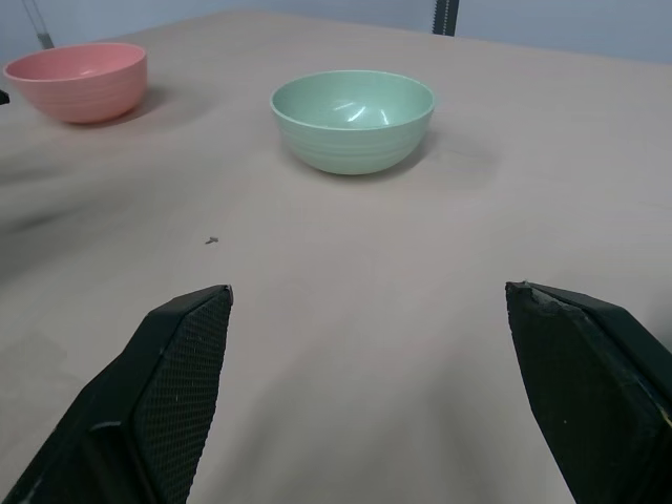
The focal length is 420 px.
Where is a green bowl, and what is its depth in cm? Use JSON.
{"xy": [353, 118], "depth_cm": 37.8}
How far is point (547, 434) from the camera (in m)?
0.08
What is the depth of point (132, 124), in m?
0.43
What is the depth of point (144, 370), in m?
0.06
